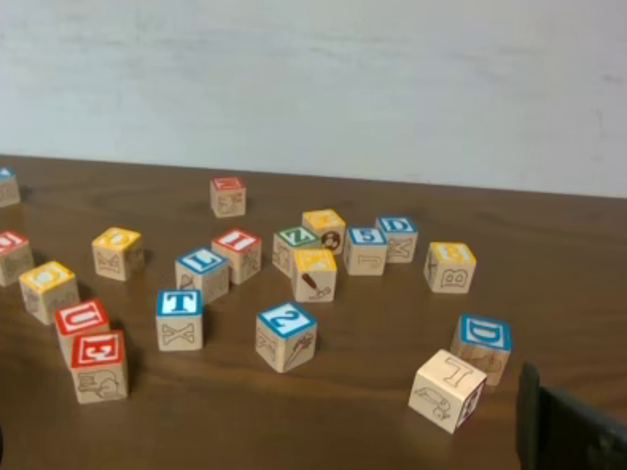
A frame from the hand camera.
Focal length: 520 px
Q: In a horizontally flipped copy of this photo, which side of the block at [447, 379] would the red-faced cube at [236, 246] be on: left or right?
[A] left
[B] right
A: [B]
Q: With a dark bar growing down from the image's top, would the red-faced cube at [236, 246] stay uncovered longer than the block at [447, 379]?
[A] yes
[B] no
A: [B]
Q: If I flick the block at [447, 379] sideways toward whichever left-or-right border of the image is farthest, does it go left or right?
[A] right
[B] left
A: [B]
